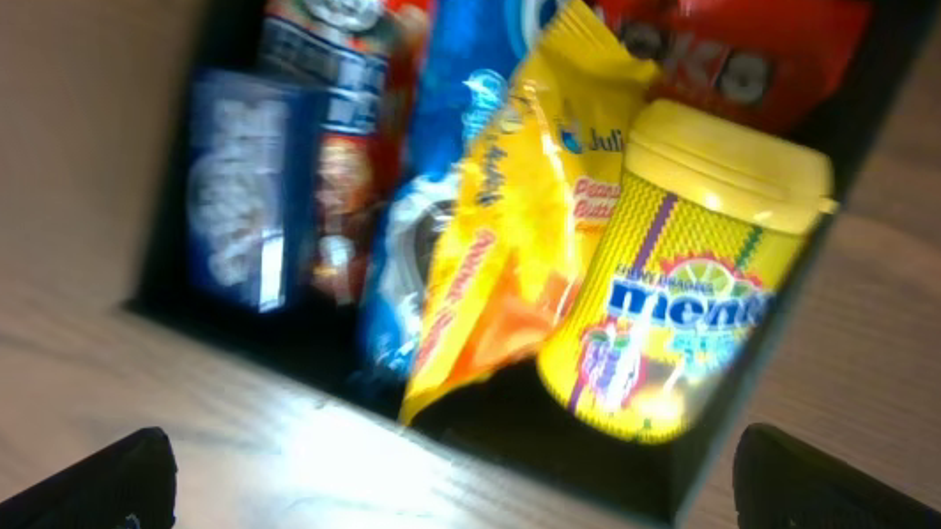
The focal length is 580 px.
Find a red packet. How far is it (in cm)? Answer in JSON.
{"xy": [717, 34], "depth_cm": 18.1}
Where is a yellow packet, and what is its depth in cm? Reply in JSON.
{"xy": [503, 248], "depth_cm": 16.1}
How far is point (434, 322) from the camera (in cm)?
16.8
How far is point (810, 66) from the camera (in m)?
0.176
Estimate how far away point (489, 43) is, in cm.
16.6
